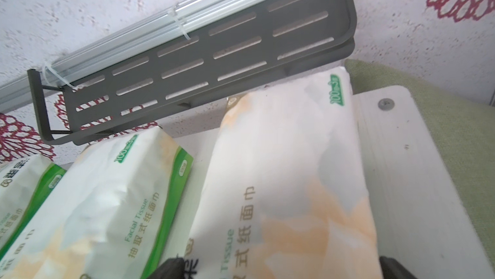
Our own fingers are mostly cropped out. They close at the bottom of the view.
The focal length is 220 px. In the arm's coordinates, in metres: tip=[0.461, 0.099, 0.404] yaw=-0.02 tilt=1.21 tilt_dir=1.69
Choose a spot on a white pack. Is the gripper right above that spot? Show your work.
White pack: at (294, 148)
Going straight down, the gripper lands at: (281, 272)
Offset right in the image ≈ 0.015 m
Offset up in the image ≈ 0.046 m
Image right, in the arm's axes = (cos(yaw), sin(yaw)) = (cos(-0.02), sin(-0.02)) = (1.000, -0.020)
Image up, in the arm's axes = (-sin(yaw), cos(yaw)) = (0.020, 1.000)
Move = offset right * image right + offset up * image up = 0.015 * (1.000, -0.020) + 0.046 * (0.020, 1.000) = (0.016, 0.046) m
New position = tip + move = (0.461, 0.099) + (0.016, 0.046) = (0.477, 0.145) m
Length of the move = sqrt(0.016^2 + 0.046^2) = 0.049 m
Lined up (within 0.02 m)? 0.049 >= 0.02, so no
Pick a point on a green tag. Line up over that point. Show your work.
Green tag: at (336, 95)
Going straight down, the gripper lands at: (281, 272)
Offset right in the image ≈ 0.039 m
Offset up in the image ≈ 0.077 m
Image right, in the arm's axes = (cos(yaw), sin(yaw)) = (cos(-0.02), sin(-0.02)) = (1.000, -0.020)
Image up, in the arm's axes = (-sin(yaw), cos(yaw)) = (0.020, 1.000)
Move = offset right * image right + offset up * image up = 0.039 * (1.000, -0.020) + 0.077 * (0.020, 1.000) = (0.041, 0.076) m
New position = tip + move = (0.461, 0.099) + (0.041, 0.076) = (0.502, 0.175) m
Length of the move = sqrt(0.041^2 + 0.076^2) = 0.086 m
Lined up before moving (within 0.02 m)? 0.086 >= 0.02, so no
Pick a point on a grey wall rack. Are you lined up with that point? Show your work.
Grey wall rack: at (292, 34)
Going straight down, the gripper lands at: (281, 272)
Offset right in the image ≈ 0.008 m
Offset up in the image ≈ 0.267 m
Image right, in the arm's axes = (cos(yaw), sin(yaw)) = (cos(-0.02), sin(-0.02)) = (1.000, -0.020)
Image up, in the arm's axes = (-sin(yaw), cos(yaw)) = (0.020, 1.000)
Move = offset right * image right + offset up * image up = 0.008 * (1.000, -0.020) + 0.267 * (0.020, 1.000) = (0.013, 0.267) m
New position = tip + move = (0.461, 0.099) + (0.013, 0.267) = (0.474, 0.366) m
Length of the move = sqrt(0.013^2 + 0.267^2) = 0.267 m
Lined up (within 0.02 m)? 0.267 >= 0.02, so no
